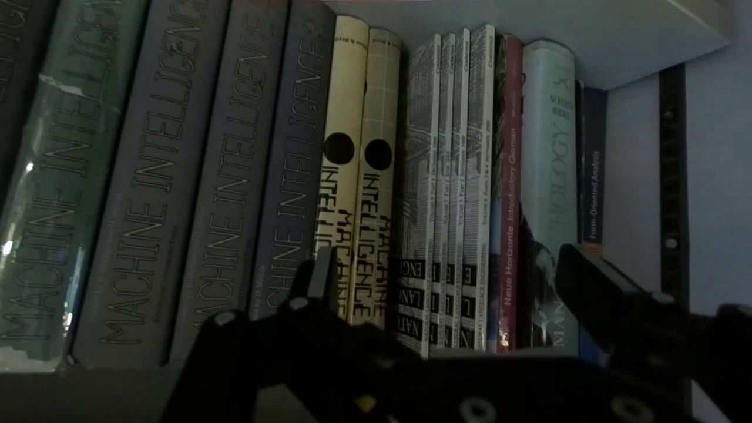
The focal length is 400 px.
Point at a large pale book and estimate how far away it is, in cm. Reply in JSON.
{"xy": [369, 275], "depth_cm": 28.7}
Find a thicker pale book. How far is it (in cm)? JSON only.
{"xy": [408, 318], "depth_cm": 28.8}
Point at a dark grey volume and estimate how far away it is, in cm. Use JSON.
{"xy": [139, 256], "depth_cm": 22.2}
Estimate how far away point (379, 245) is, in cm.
29.2
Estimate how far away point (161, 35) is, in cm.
23.6
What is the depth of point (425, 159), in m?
0.296
